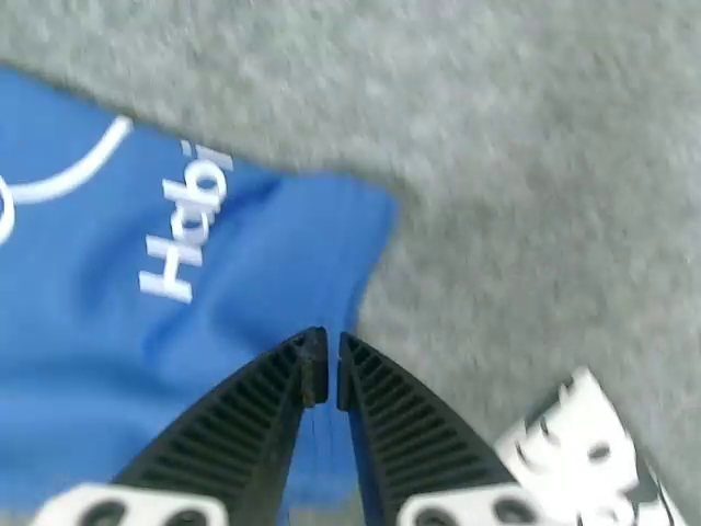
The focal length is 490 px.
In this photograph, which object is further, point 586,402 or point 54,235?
point 586,402

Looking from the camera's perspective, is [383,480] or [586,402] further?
[586,402]

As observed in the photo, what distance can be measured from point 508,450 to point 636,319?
0.087 m

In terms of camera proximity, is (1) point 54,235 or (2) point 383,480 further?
(1) point 54,235

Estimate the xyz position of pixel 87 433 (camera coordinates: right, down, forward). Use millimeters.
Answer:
(-106, 65, 191)

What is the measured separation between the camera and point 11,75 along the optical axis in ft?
0.548

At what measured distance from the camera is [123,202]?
0.180 metres

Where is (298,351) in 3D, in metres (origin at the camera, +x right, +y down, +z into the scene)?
(-0.016, 0.022, 0.122)

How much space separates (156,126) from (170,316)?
0.070 metres

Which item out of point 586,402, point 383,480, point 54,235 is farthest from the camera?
point 586,402

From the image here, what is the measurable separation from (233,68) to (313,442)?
14.8 cm

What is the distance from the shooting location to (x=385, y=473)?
0.283 ft

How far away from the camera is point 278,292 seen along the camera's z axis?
0.603ft

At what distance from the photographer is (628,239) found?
0.224 m

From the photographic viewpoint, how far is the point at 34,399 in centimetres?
18.5

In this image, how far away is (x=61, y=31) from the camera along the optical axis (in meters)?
0.168

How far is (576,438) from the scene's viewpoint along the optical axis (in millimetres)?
212

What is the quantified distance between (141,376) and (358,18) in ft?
0.519

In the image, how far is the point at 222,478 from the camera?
8.2cm

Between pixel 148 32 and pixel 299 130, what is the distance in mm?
61

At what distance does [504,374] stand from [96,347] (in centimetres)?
16.8

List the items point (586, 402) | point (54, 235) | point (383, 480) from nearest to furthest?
1. point (383, 480)
2. point (54, 235)
3. point (586, 402)

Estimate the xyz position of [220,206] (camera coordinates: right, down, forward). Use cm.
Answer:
(-5.3, -2.2, 18.6)
